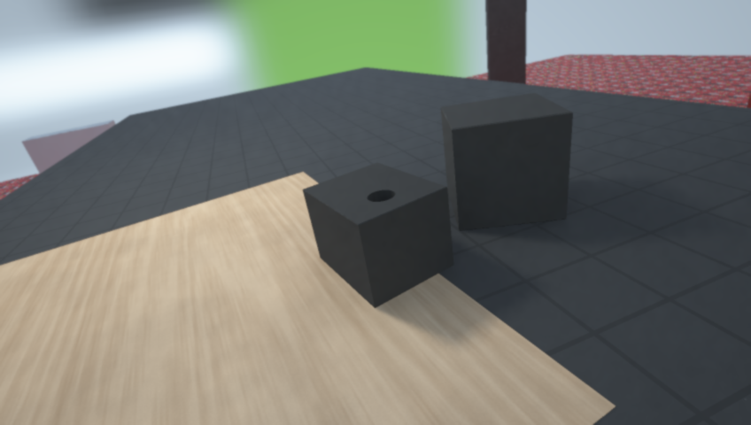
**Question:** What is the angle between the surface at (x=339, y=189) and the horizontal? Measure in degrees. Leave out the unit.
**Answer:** 0

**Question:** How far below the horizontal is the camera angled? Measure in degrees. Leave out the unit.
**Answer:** 25

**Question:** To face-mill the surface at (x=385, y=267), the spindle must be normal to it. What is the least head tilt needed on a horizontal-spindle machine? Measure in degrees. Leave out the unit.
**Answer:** 0

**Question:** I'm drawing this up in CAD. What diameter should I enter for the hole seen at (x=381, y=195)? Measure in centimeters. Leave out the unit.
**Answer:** 1.8

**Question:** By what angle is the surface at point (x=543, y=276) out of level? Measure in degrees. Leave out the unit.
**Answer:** 0

